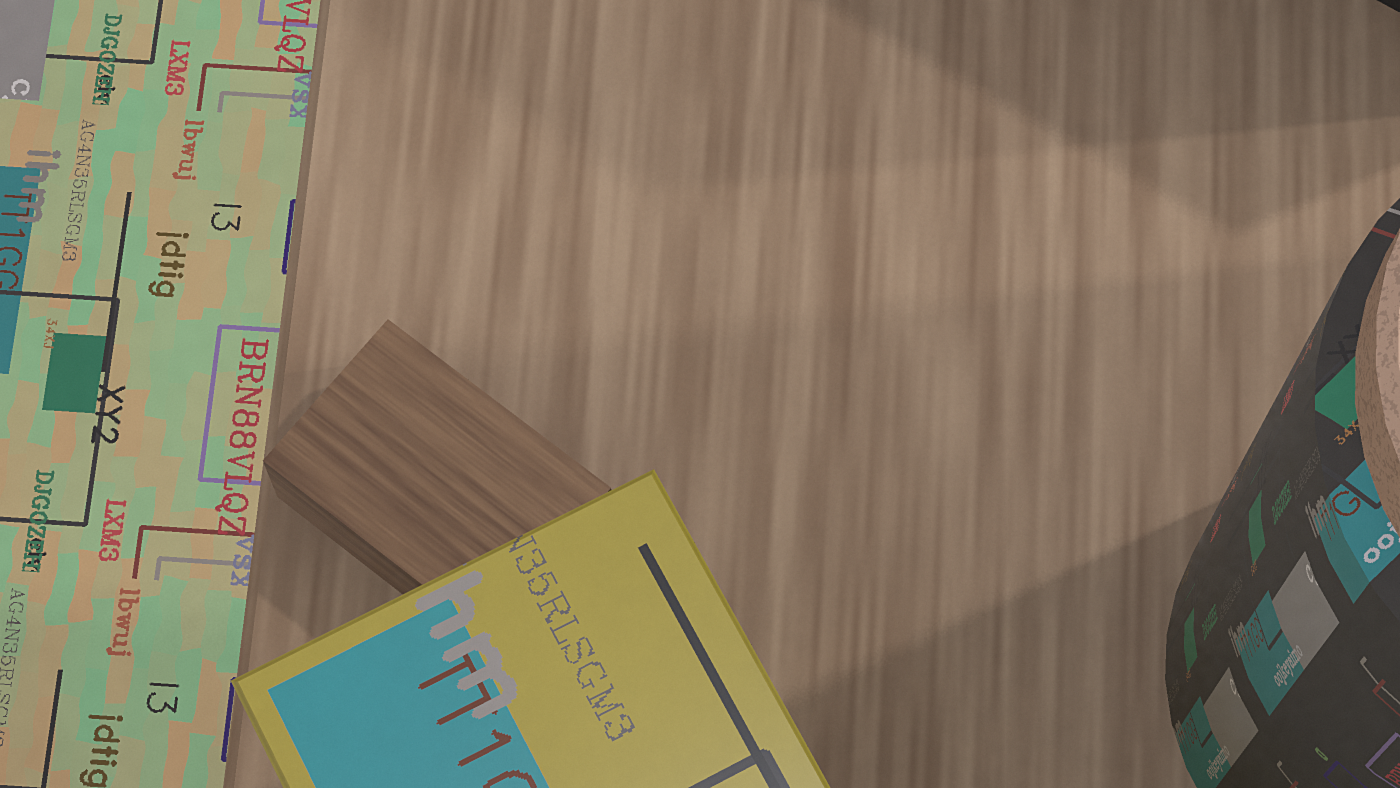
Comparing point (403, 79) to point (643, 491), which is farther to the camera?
point (403, 79)

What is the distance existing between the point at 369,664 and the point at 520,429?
7.6cm

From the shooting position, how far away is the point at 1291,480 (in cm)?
36.1

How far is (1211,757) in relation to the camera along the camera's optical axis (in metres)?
0.435

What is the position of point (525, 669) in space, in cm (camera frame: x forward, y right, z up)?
(38.8, -2.2, -3.5)

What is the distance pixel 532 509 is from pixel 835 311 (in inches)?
2.49

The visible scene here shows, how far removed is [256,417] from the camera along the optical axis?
1283mm

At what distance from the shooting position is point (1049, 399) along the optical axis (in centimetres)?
47.7

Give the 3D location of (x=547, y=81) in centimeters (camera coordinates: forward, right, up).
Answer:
(49.6, -2.5, 5.1)

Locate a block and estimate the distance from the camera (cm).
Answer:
[420,465], 45.4 cm

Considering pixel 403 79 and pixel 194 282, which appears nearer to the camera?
pixel 403 79

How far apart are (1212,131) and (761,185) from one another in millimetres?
74

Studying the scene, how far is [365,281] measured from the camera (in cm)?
48.4

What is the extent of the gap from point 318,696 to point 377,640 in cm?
1.0

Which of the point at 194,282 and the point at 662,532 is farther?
the point at 194,282

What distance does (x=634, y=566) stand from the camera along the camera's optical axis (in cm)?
39.3

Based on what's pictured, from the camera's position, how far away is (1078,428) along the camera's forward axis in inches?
18.73

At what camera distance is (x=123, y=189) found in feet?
4.328
